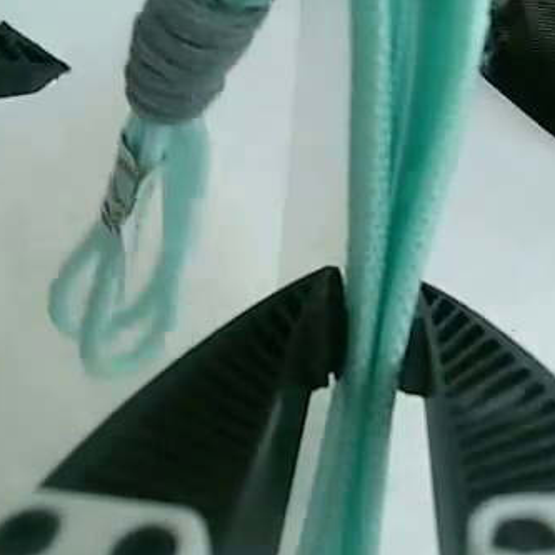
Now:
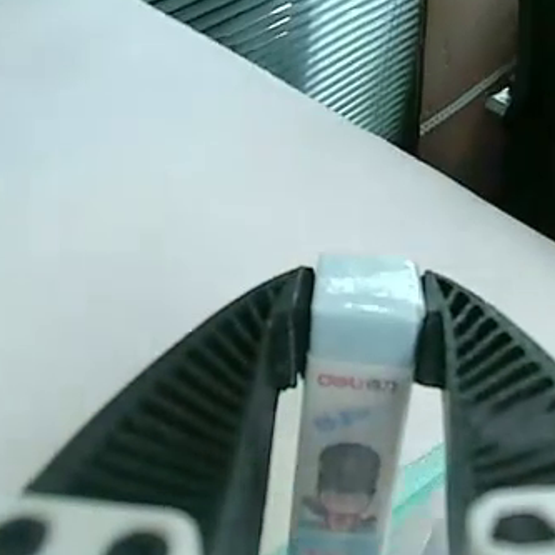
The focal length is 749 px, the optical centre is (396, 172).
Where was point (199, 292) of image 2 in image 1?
[77, 1]
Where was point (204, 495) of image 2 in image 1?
on the gripper
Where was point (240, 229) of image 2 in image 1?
out of view
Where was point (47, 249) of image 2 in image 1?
out of view
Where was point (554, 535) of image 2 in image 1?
on the gripper
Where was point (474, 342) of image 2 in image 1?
on the gripper
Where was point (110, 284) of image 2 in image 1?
out of view
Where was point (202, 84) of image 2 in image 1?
out of view
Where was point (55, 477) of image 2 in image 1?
on the gripper
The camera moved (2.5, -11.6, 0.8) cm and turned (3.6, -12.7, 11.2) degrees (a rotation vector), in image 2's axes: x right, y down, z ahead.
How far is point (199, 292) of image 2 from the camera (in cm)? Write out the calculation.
Same point in image 1: (77, 1)
Lens distortion: small
Corrected for the turn = (77, 1) rotated by (-3.6, 12.7, -11.2) degrees = (240, 104)
Disparity in y = 104 - 292 = -188 px
Pixels from centre = 104 - 172 = -68 px
Depth = (focal length * move down - pixels from centre * move ahead) / disparity = (749 * (-11.6) - (-68) * 0.8) / (-188) = (-8688.4 - (-54.4)) / (-188) = -8634 / (-188) = 45.9 cm
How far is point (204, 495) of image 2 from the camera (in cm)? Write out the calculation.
Same point in image 1: it moves with the camera, so can't triangulate
Depth by eye: about 8.0 cm
